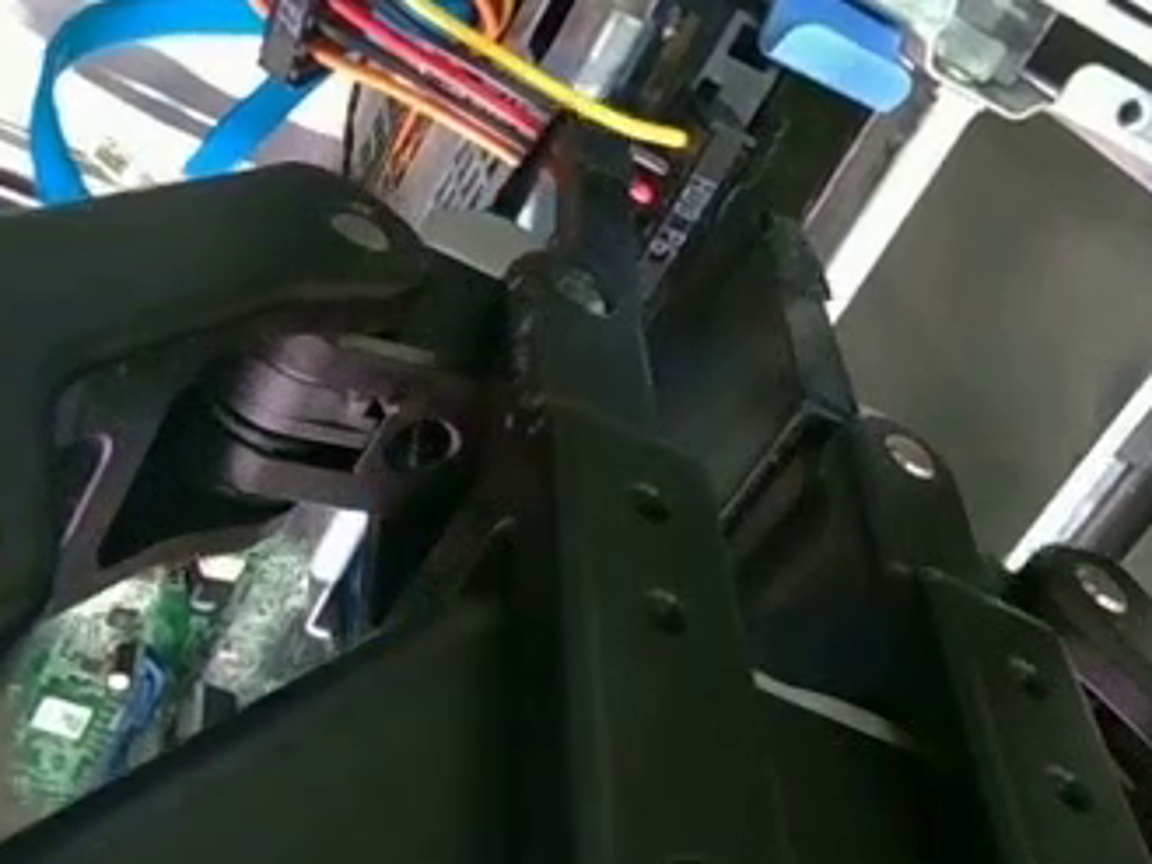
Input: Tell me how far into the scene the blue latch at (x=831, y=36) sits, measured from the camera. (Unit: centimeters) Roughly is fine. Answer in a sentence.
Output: From the viewpoint of this photo, the blue latch at (x=831, y=36) is 15 centimeters away.
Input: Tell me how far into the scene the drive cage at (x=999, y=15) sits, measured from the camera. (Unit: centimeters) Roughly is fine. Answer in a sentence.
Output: From the viewpoint of this photo, the drive cage at (x=999, y=15) is 16 centimeters away.
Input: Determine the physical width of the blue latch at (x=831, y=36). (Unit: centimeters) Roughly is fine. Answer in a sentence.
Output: The blue latch at (x=831, y=36) is approximately 1 centimeter in width.
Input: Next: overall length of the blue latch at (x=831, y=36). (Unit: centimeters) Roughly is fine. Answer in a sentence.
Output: The length of the blue latch at (x=831, y=36) is about 2 centimeters.
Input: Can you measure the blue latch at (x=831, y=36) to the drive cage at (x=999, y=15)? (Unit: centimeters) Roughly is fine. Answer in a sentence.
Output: The actual distance between the blue latch at (x=831, y=36) and the drive cage at (x=999, y=15) is close to 2 centimeters.
